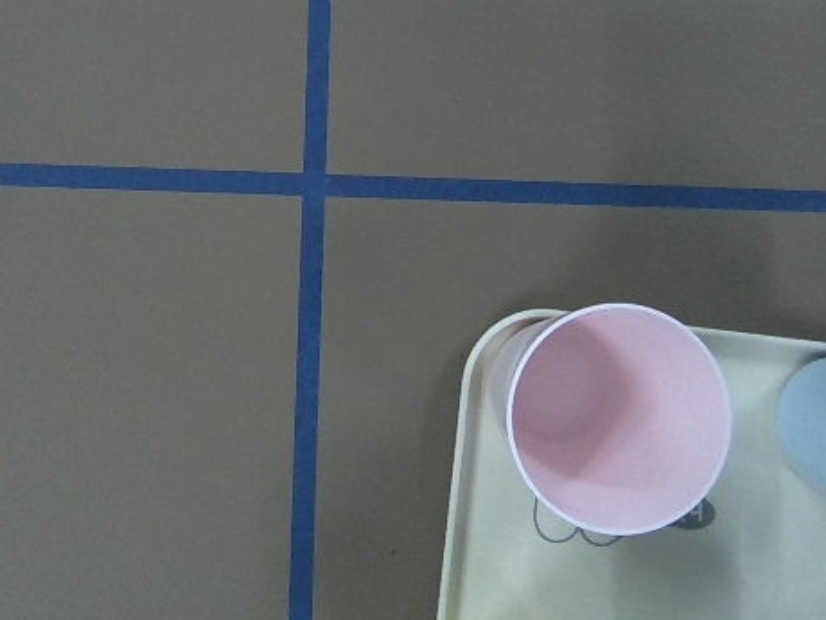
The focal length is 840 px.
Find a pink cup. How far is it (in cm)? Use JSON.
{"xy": [618, 416], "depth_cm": 35.1}
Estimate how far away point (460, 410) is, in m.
0.351
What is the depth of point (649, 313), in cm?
28.9
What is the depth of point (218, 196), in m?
0.363
